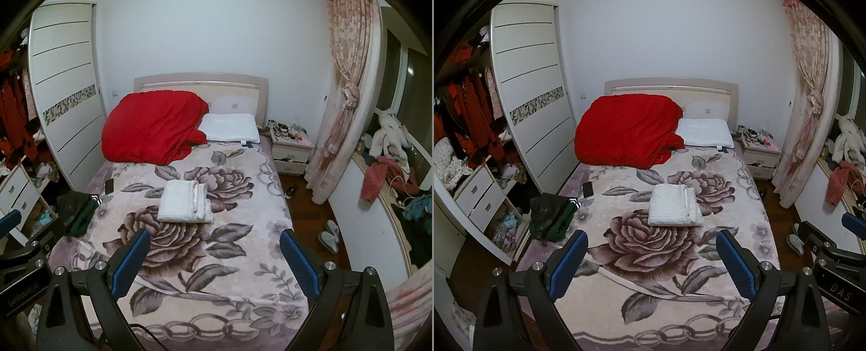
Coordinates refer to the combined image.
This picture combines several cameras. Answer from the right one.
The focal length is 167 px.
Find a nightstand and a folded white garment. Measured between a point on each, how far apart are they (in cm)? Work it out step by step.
Nightstand: at (761, 159), depth ≈ 147.4 cm
Folded white garment: at (675, 205), depth ≈ 83.4 cm
Gap across the image ≈ 110.3 cm
Depth gap = 147.4 − 83.4 = 64.0 cm
Total distance = √(gap across the image² + depth gap²) = √(110.3² + 64.0²) = 127.5 cm
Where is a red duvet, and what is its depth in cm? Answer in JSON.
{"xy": [627, 130], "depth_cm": 122.4}
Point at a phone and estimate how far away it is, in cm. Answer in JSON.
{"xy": [588, 189], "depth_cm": 107.1}
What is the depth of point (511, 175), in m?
1.152
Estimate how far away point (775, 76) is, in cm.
110.6
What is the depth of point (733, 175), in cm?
110.3
